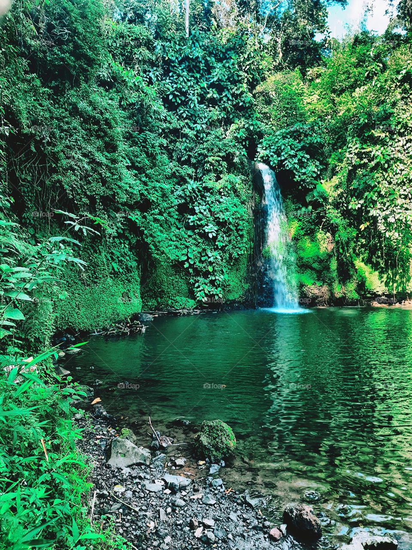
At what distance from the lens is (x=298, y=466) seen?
3393 millimetres

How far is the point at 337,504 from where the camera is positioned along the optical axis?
2.86 metres

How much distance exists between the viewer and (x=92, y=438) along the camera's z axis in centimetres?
383

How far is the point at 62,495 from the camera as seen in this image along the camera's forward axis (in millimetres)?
2059

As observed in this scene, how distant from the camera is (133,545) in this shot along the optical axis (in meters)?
2.31

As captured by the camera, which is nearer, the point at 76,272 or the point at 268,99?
the point at 76,272

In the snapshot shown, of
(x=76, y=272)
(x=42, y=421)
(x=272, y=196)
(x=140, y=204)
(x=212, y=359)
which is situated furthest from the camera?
(x=272, y=196)

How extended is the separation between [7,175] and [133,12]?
11.9 m

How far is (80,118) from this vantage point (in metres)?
8.12

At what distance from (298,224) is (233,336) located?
7333 mm

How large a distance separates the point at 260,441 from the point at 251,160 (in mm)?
13433

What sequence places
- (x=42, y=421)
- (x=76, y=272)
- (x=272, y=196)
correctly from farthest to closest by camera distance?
1. (x=272, y=196)
2. (x=76, y=272)
3. (x=42, y=421)

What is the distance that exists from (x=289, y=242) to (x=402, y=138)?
5534 millimetres

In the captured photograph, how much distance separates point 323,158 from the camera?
1499 centimetres

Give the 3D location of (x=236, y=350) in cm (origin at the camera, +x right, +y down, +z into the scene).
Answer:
(65, 161, 746)

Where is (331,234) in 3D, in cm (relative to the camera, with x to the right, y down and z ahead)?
(510, -164, 1424)

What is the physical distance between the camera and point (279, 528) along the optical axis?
8.43 feet

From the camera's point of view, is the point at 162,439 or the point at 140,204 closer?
the point at 162,439

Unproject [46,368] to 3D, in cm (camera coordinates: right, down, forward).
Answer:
(-175, 102, 386)

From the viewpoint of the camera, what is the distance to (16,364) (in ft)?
7.12

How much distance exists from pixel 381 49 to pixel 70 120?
1446cm

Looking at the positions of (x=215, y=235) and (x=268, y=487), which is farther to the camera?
(x=215, y=235)

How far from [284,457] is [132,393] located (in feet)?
8.38
